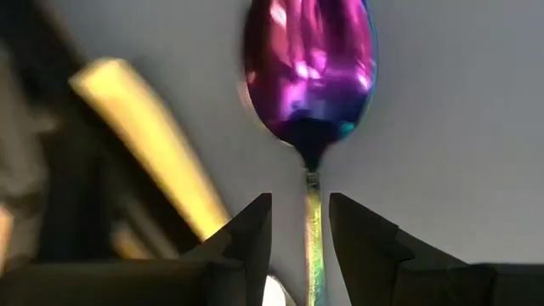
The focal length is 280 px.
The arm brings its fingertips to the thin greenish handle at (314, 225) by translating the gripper 9 millimetres right, 24 millimetres down and 20 millimetres forward.
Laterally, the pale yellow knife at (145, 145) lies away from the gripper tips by 68 millimetres left.
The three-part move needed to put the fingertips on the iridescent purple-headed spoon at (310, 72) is 2 millimetres right, 50 millimetres up and 2 millimetres forward.
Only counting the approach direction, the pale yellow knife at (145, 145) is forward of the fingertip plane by 20 millimetres.
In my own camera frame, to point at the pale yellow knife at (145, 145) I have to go up.
